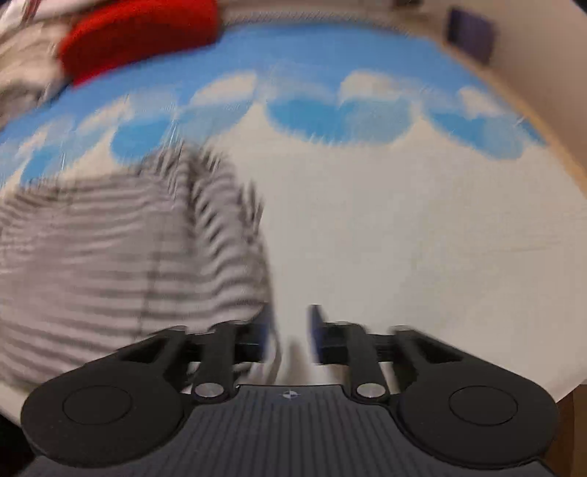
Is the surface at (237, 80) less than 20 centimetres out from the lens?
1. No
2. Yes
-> 1. No
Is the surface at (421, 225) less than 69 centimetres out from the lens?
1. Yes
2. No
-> 1. Yes
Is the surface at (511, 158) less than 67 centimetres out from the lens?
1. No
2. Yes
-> 2. Yes
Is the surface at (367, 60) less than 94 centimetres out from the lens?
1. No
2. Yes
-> 2. Yes
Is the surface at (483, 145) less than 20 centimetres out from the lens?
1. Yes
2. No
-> 2. No
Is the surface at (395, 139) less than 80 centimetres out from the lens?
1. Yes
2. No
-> 1. Yes
